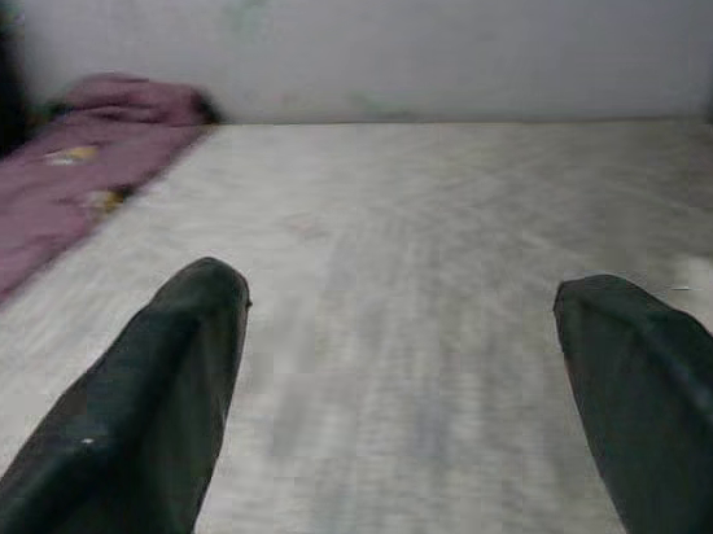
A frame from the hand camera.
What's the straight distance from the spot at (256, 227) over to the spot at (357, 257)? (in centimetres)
Best guess: 22.0 centimetres.
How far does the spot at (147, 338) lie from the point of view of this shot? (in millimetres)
It's 70 millimetres away.
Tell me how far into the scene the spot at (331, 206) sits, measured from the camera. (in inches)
40.0 inches or so.
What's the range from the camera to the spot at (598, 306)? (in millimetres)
86 millimetres, roughly.
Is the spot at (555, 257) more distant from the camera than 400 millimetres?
Yes
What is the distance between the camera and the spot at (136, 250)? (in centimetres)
Estimated at 93.8 centimetres.
